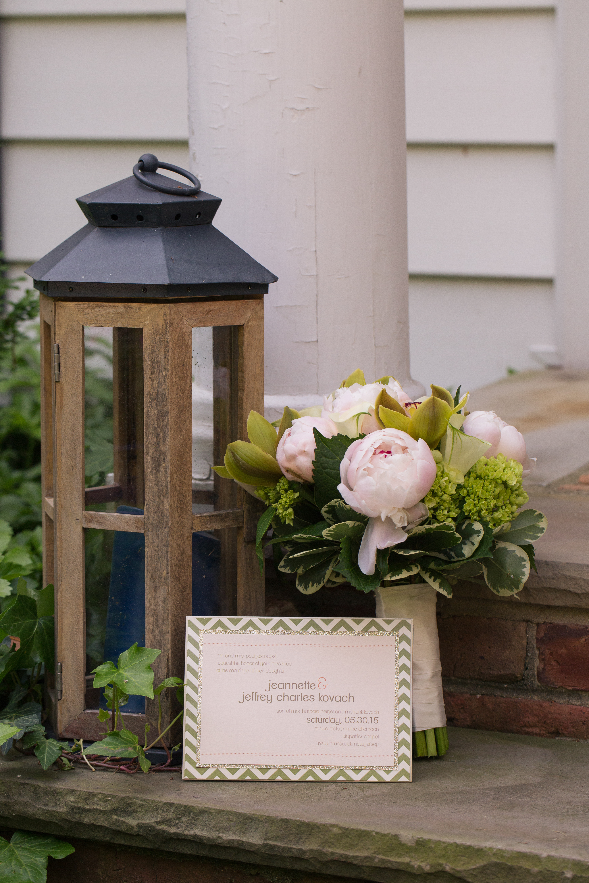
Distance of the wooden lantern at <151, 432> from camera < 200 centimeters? Yes
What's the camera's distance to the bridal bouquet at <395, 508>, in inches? 41.7 inches
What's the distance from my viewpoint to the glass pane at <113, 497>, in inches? 46.6 inches
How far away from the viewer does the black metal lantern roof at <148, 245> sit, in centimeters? 113.3 centimeters
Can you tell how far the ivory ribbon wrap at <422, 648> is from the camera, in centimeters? 116.3 centimeters
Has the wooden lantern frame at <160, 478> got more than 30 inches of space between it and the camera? Yes
